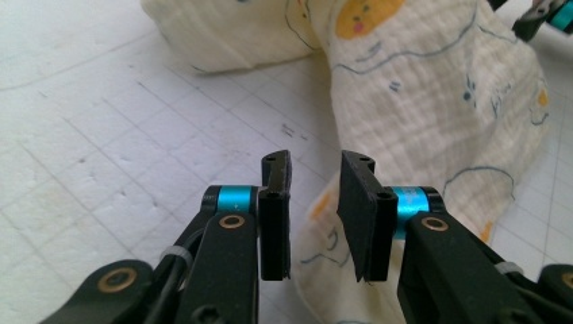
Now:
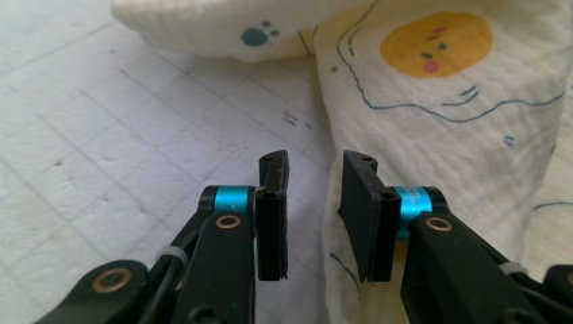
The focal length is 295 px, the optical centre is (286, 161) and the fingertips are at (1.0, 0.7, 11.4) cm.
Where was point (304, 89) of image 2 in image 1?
[300, 106]
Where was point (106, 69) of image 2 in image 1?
[125, 81]
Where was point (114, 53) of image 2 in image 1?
[133, 67]
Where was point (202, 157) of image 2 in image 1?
[209, 160]
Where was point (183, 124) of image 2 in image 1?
[192, 132]
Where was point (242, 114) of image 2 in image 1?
[245, 125]
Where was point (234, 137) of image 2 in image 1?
[238, 144]
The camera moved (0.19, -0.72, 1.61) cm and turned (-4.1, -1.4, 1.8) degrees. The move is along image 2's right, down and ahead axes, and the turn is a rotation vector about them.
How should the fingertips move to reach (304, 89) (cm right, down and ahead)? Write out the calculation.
Same point in image 1: (300, 106)
Lens distortion: small
With the camera's turn undone = (300, 106) rotated by (4.1, 1.4, -1.8) degrees = (305, 83)
Disparity in y = 83 − 89 = -6 px, too small to triangulate
Depth by eye ≈ 14.8 cm
Right of the camera = (x − centre x) × depth / focal length = (304 − 286) × 14.8 / 295 = 0.9 cm
Down from the camera = (y − centre y) × depth / focal length = (89 − 161) × 14.8 / 295 = -3.6 cm
Offset = (right, down, depth) − fingertips = (0.9, -3.6, 14.8) − (1.0, 0.7, 11.4) = (-0.1, -4.3, 3.4) cm
Between the fingers? no
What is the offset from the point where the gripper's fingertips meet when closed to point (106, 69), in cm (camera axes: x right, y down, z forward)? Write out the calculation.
Same point in image 1: (125, 81)
Lens distortion: small
With the camera's turn undone = (125, 81) rotated by (4.1, 1.4, -1.8) degrees = (128, 64)
Disparity in x = 128 − 106 = 22 px
Pixels from centre = 128 − 286 = -158 px
Depth = (focal length × move right − pixels from centre × move ahead) / disparity = (295 × 0.19 − (-158) × 1.61) / 22 = (56.05 − (-254.38)) / 22 = 310.43 / 22 = 14.1 cm
Right of the camera ≈ -8.8 cm
Down from the camera ≈ -4.5 cm
Offset = (right, down, depth) − fingertips = (-8.8, -4.5, 14.1) − (1.0, 0.7, 11.4) = (-9.8, -5.2, 2.7) cm
Between the fingers? no
